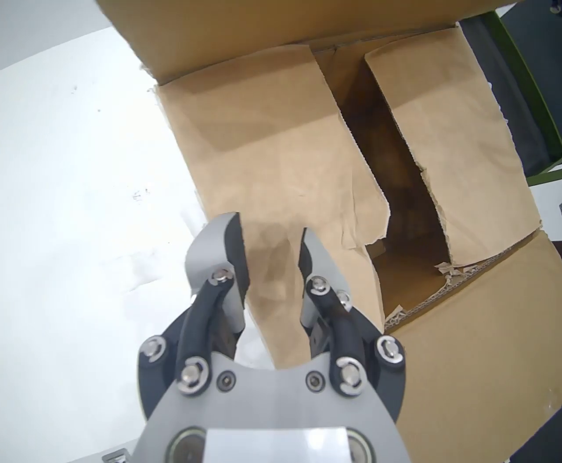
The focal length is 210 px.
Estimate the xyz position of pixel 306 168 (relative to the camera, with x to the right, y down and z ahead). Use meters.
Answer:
(0.024, -0.047, 0.151)

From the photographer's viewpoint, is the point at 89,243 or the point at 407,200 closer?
the point at 89,243

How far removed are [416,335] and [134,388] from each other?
34.9 centimetres

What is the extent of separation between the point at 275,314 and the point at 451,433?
15.4cm

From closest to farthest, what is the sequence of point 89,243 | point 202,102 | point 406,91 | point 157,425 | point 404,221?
point 157,425 → point 202,102 → point 406,91 → point 89,243 → point 404,221

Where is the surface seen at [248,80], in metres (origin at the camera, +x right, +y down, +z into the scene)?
(-0.018, -0.112, 0.148)

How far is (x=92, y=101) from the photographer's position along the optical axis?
28.4cm

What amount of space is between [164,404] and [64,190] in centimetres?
35.6

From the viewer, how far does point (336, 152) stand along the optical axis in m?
0.155

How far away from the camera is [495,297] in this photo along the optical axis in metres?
0.164

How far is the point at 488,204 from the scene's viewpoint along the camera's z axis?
183 mm

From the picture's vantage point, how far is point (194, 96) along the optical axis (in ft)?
0.464

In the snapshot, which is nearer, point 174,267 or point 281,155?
point 281,155

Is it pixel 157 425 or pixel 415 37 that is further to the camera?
pixel 415 37

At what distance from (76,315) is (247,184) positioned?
1.026 ft

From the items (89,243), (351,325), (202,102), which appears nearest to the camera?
(351,325)

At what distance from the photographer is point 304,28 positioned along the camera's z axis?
0.146 meters

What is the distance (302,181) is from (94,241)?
0.977 ft

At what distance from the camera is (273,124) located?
0.149 m

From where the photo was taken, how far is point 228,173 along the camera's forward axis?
142 mm

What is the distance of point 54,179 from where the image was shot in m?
0.271

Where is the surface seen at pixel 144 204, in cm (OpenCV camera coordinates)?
(-17.9, -4.1, 28.8)

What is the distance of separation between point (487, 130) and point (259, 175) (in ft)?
0.752
